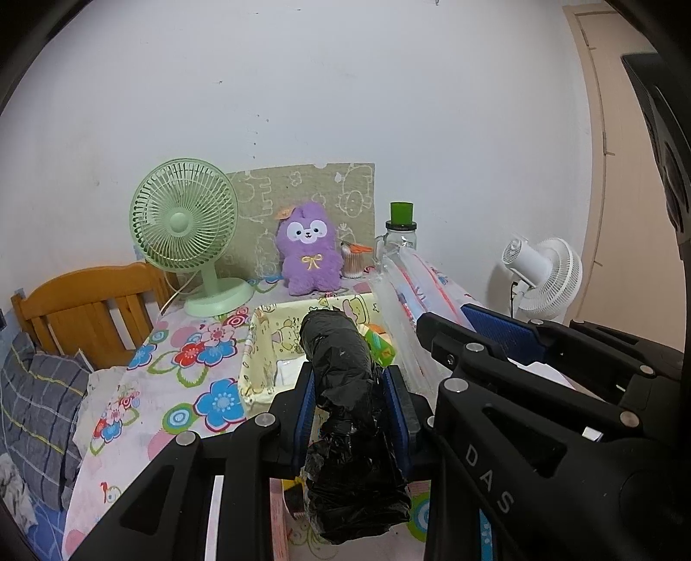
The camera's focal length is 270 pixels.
> What does the purple plush measure across? Use a full sentence.
From the image, the width of the purple plush is estimated at 0.123 meters.
> Depth reading at the green desk fan? Use a full sentence.
The green desk fan appears at a camera distance of 0.371 meters.
> Now find how far the purple plush at (305, 238) is from the yellow cartoon-print fabric box at (272, 341). Use a full sentence.
The purple plush at (305, 238) lies at a distance from the yellow cartoon-print fabric box at (272, 341) of about 0.295 meters.
